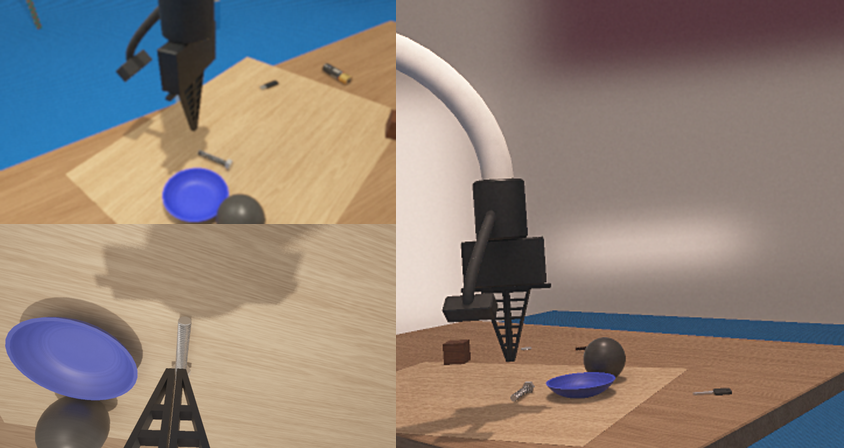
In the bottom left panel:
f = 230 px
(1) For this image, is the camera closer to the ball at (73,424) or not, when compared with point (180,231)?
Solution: Nope.
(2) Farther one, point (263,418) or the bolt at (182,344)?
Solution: point (263,418)
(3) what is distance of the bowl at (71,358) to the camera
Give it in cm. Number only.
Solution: 20.1
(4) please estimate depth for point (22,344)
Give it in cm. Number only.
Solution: 17.8
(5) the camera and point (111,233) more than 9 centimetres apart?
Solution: Yep.
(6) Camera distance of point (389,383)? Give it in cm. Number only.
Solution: 22.4
